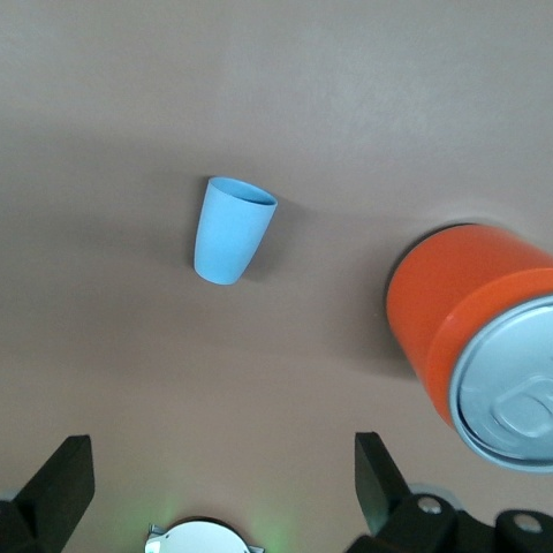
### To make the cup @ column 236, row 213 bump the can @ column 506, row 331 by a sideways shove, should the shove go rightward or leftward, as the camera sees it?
rightward

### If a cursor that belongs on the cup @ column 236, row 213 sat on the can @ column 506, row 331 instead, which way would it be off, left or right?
right

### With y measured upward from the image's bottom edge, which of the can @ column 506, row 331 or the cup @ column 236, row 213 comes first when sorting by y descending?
the cup

